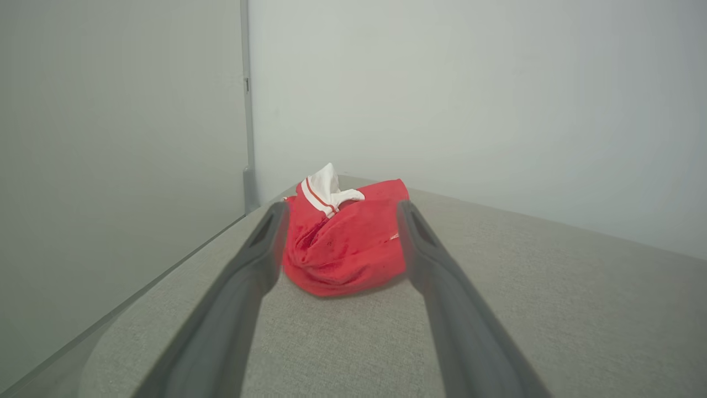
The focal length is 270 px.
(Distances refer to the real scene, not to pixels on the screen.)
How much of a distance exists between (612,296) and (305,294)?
355 millimetres

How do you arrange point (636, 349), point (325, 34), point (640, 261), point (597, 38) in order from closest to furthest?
point (636, 349) < point (640, 261) < point (597, 38) < point (325, 34)

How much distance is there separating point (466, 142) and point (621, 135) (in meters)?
0.31

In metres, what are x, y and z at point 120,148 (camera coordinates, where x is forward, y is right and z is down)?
(0.527, -0.464, -0.084)

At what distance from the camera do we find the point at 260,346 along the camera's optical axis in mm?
237

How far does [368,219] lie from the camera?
1.062 ft

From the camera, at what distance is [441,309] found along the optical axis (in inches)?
2.54

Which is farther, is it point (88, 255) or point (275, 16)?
point (275, 16)

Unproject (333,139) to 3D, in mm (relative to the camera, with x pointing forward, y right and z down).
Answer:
(782, -51, -149)

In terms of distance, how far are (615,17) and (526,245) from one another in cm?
48.9

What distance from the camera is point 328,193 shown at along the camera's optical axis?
373 mm

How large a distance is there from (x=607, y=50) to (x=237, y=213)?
3.421 feet

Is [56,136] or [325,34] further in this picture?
[325,34]

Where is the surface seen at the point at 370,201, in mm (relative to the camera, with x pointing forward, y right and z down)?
(350, 24, 14)

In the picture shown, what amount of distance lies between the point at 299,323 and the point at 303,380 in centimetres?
5.1

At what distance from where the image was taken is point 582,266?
34.5 centimetres

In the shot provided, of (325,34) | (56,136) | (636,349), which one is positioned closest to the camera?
(636,349)

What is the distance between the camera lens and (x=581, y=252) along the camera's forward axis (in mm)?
377

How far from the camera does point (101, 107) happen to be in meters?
0.48

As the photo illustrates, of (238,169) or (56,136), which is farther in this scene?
(238,169)

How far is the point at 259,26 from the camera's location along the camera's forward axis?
2.422 feet

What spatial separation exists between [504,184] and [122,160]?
851mm

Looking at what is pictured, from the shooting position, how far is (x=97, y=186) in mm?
502
